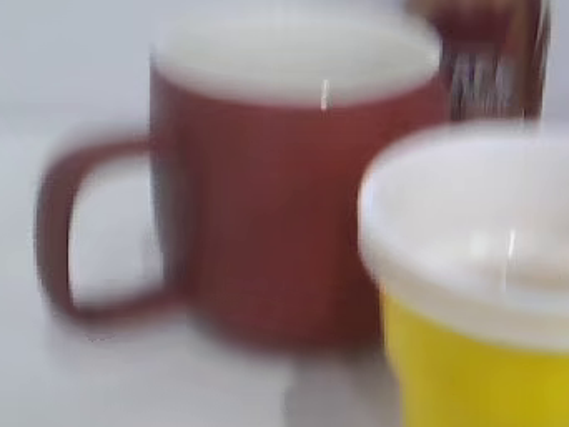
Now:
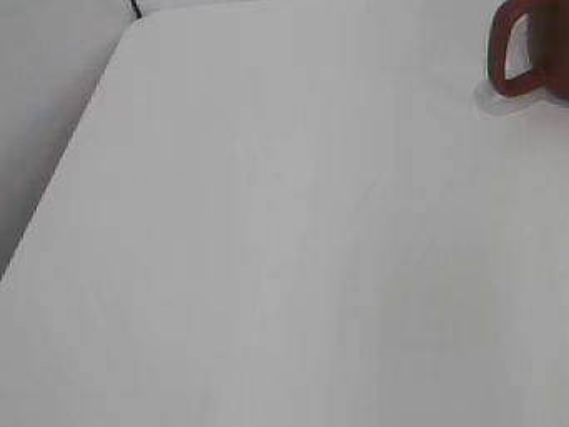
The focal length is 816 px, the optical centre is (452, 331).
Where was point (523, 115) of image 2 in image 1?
[132, 366]
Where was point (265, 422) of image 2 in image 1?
out of view
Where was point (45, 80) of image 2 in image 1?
out of view
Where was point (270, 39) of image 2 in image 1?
out of view
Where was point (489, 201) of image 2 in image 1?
out of view
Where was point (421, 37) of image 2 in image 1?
out of view
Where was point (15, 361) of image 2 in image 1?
out of view
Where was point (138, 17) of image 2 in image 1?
out of view
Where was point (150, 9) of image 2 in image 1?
out of view
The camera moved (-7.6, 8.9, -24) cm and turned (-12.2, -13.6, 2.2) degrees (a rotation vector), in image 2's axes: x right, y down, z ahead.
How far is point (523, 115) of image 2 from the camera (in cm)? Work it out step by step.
In image 1: (132, 366)
Lens distortion: small
Without the rotation = (132, 366) rotated by (12.2, 13.6, -2.2) degrees = (336, 201)
Parallax in x = 336 − 523 = -187 px
Pixels from centre = 336 − 452 = -116 px
Depth = (focal length × move right − pixels from centre × move ahead) ÷ parallax = (816 × (-7.6) − (-116) × (-24)) ÷ (-187) = (-6201.6 − 2784) ÷ (-187) = -8985.6 ÷ (-187) = 48.1 cm
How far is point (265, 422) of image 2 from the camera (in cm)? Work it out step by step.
In image 1: out of view, so can't triangulate
Depth by eye ≈ 35.5 cm
